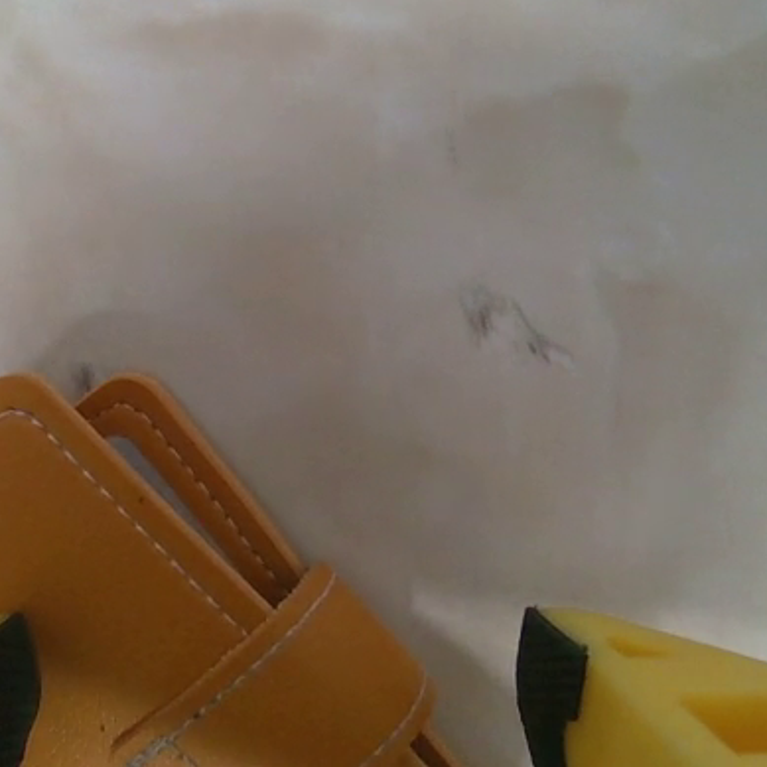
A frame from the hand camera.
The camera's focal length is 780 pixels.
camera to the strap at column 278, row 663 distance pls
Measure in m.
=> 0.091
